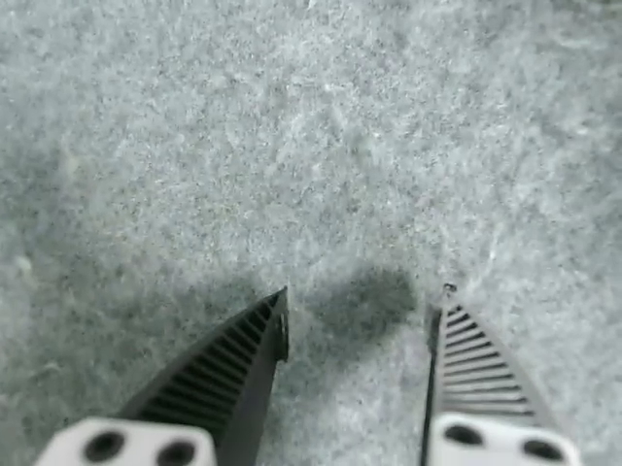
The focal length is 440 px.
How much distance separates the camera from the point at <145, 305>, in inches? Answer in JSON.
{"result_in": 5.6}
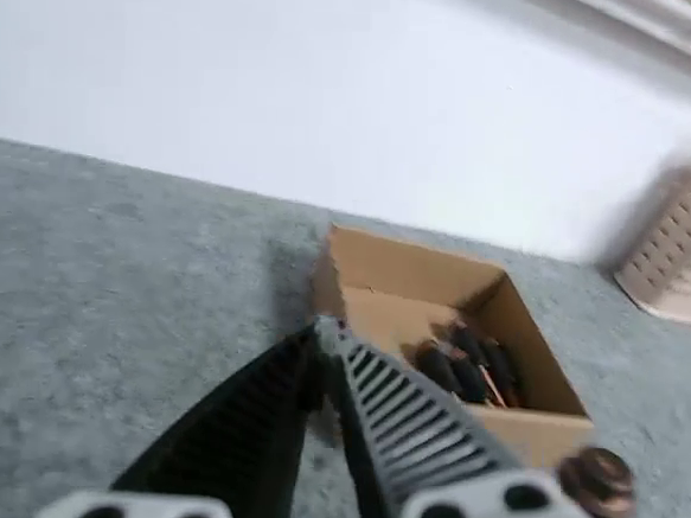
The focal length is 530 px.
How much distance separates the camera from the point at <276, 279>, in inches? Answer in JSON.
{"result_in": 15.5}
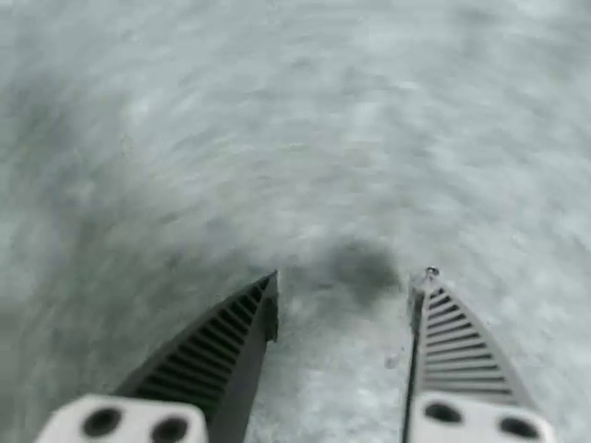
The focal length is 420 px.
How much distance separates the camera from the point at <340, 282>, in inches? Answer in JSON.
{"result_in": 5.3}
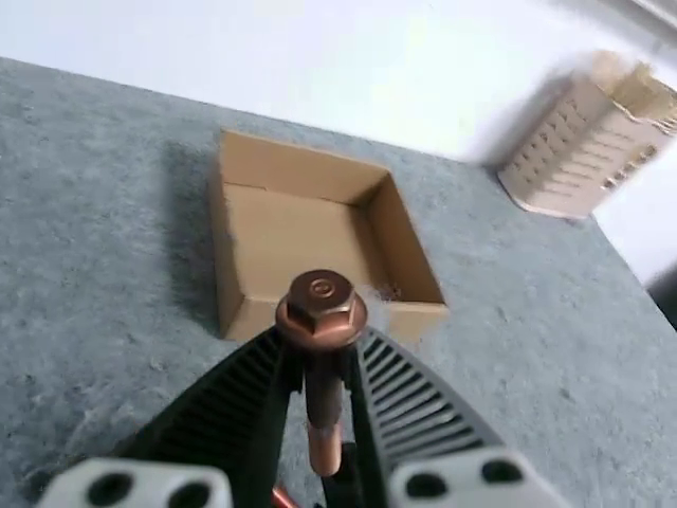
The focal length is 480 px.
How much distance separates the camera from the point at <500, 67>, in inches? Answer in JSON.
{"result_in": 20.3}
